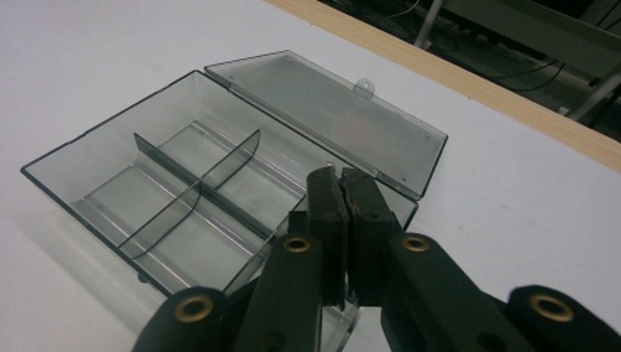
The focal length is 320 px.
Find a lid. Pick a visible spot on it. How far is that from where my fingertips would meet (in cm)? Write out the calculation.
Where the fingertips would meet: pixel (335, 194), depth: about 11.2 cm
Lid: pixel (330, 110), depth: about 29.4 cm
Ahead = object depth - fingertip depth = 29.4 - 11.2 = 18.2 cm
Right of the fingertips: about 1.0 cm
Down from the fingertips: about -6.6 cm
Straight-line distance = sqrt(ahead^2 + right^2 + down^2) = sqrt(18.2^2 + 1.0^2 + (-6.6)^2) = 19.4 cm
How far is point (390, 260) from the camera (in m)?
0.070
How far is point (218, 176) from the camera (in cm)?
21.8
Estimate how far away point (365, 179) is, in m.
0.100
